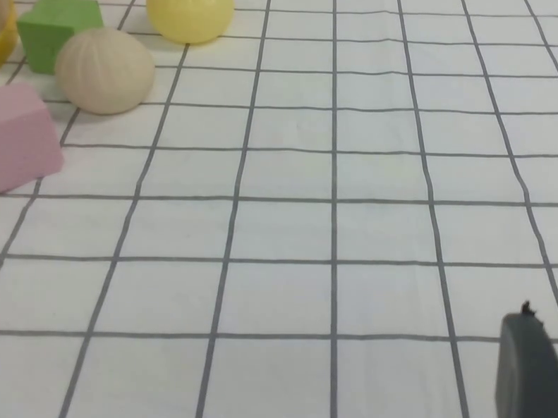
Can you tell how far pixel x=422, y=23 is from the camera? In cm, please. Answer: about 44.1 cm
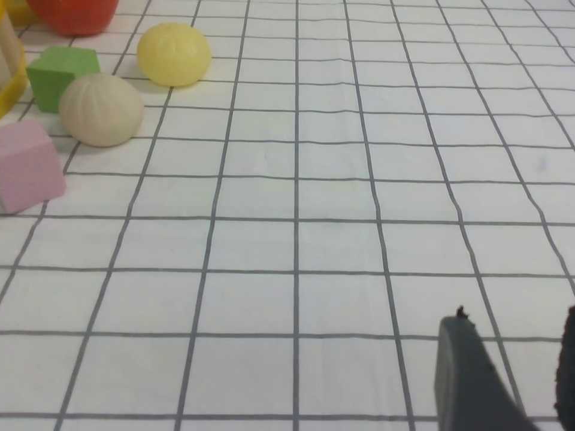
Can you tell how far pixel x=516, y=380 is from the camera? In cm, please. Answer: about 24.0 cm
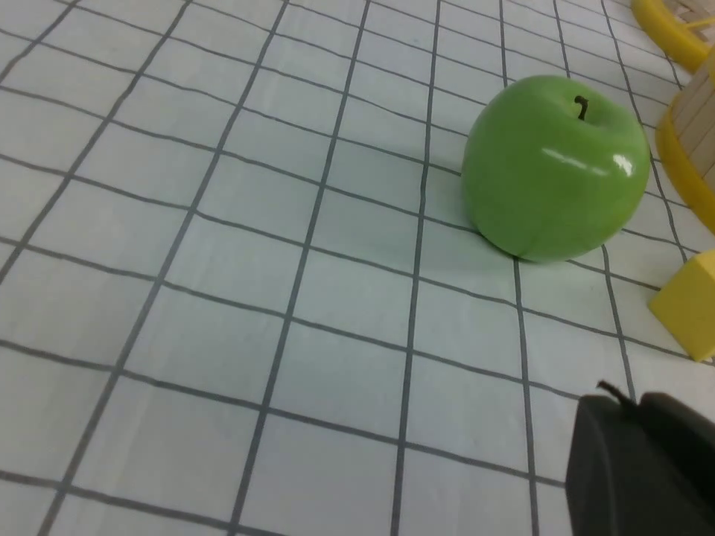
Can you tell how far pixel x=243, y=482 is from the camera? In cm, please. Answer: about 20.2 cm
